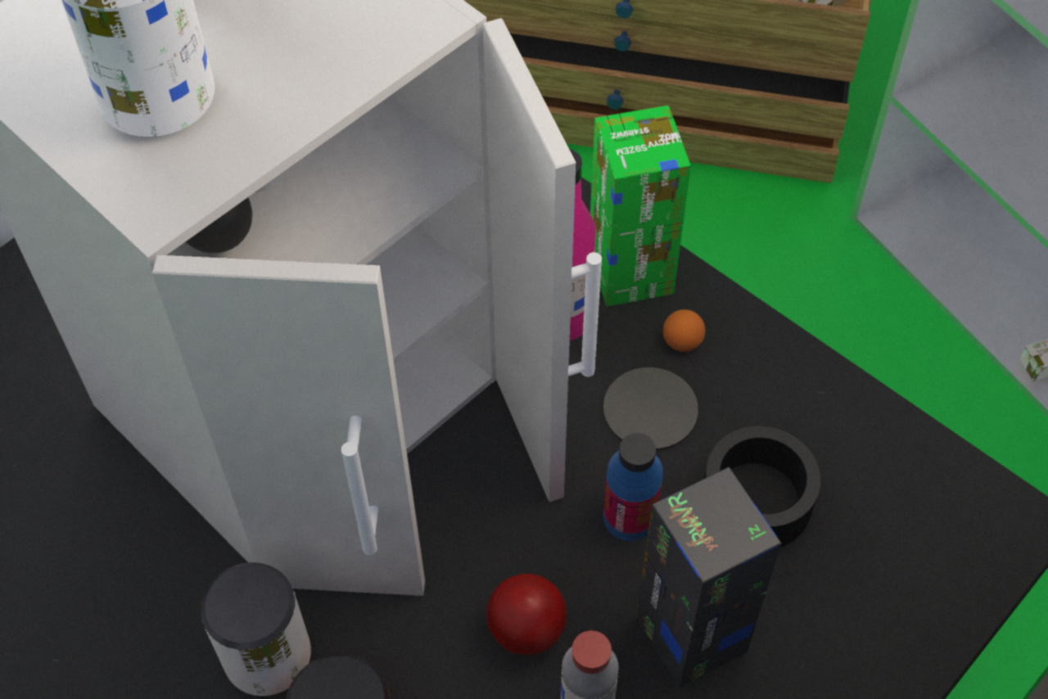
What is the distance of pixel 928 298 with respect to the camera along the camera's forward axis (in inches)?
94.66

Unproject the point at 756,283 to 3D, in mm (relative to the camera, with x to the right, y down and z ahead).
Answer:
(371, -105, 2422)

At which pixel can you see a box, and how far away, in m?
(639, 203), 1.351 m

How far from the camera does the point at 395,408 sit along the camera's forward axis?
1048 mm

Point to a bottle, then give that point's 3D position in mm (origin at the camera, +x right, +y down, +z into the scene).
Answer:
(632, 487), at (90, 115, 1264)

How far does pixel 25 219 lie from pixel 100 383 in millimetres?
231

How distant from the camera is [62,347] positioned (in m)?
1.456

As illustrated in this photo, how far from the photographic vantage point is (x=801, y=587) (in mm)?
1316

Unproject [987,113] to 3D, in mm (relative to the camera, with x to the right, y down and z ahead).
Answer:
(677, -345, 2213)

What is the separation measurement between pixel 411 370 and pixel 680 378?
0.833 ft

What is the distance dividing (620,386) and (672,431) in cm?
6.7

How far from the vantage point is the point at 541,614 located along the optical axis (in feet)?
4.058

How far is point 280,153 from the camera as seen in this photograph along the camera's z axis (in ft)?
3.209

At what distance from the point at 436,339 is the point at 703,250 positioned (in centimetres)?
108.9

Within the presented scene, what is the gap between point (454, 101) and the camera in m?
1.134

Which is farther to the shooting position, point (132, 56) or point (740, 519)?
point (740, 519)

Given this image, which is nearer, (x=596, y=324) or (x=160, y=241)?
(x=160, y=241)

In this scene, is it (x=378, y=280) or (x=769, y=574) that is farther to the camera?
(x=769, y=574)

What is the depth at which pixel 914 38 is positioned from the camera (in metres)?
2.144
